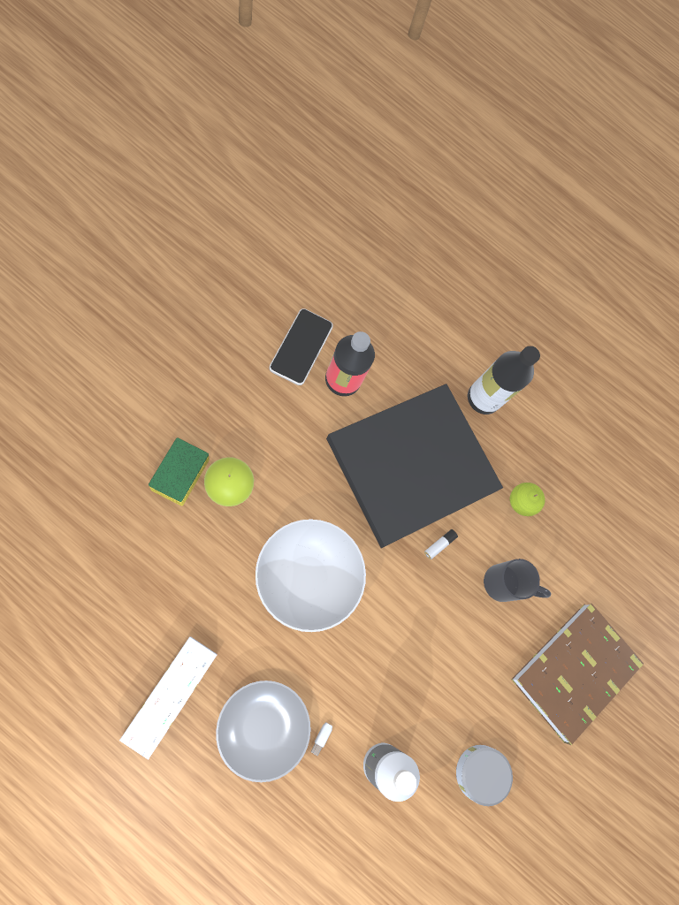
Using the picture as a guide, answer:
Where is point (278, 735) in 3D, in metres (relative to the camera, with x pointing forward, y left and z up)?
(1.015, 0.095, -0.445)

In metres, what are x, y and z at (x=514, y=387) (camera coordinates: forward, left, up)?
(1.103, -0.298, 0.111)

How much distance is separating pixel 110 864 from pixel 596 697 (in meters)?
0.803

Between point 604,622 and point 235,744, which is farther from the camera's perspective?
point 604,622

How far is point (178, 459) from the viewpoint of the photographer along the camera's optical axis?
3.513ft

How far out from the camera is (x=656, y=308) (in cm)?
137.2

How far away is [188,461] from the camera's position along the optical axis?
3.519 ft

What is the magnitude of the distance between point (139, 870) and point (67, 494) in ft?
1.882

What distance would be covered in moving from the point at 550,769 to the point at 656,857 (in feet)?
0.730

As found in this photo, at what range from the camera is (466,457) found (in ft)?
3.839

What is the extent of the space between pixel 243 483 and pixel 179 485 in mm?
107

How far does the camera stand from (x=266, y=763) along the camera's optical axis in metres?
0.995

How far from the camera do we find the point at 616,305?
1.357 meters

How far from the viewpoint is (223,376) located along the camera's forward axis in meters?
1.166

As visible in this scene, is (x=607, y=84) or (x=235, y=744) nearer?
(x=235, y=744)

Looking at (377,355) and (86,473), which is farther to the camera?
(377,355)

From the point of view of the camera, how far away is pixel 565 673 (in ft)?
3.605
